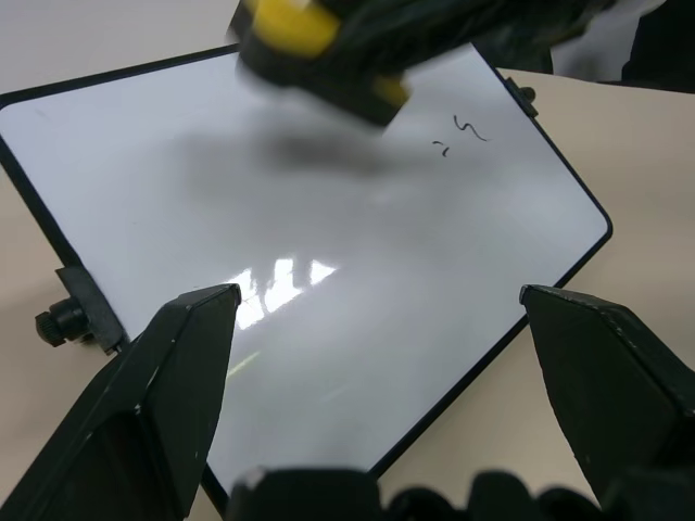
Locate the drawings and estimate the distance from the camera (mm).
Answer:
(472,129), 264 mm

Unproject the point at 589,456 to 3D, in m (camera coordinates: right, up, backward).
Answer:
(0.044, -0.035, -0.077)

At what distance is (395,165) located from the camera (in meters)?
0.227

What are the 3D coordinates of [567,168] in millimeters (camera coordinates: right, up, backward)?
(150, 65, -289)

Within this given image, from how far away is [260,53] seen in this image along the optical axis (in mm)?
140

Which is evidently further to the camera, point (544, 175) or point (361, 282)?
point (544, 175)

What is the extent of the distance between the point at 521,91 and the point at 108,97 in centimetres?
26.1

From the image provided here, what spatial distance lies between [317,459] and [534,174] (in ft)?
0.711

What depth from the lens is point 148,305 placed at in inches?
6.18

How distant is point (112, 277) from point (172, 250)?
0.023 m

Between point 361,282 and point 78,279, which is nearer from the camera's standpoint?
point 78,279

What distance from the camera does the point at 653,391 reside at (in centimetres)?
6.3

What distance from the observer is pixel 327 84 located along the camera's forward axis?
15.4 centimetres

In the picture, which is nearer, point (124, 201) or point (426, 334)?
point (124, 201)

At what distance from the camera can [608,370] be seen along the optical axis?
73mm

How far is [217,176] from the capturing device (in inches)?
7.31

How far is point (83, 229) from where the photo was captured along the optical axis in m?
0.158

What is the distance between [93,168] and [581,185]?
0.286 metres
